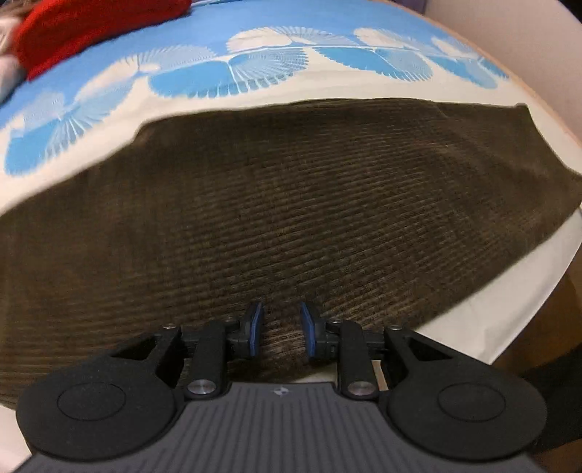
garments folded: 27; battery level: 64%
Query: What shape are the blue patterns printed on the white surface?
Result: They are rounded, fan-like or petal shapes with fine lines radiating through some of them.
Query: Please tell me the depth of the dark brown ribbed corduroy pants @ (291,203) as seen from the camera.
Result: Seen from the camera, the dark brown ribbed corduroy pants @ (291,203) lies at a depth of 7.8 in.
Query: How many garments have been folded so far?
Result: So far, 27 garments have been folded.
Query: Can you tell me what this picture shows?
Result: A dark brown ribbed garment lies across a white surface with a blue fan-like print, with a black two-fingered gripper in the foreground and something red at the upper left.
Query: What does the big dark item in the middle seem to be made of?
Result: It seems to be made of soft, finely ribbed fabric like corduroy.
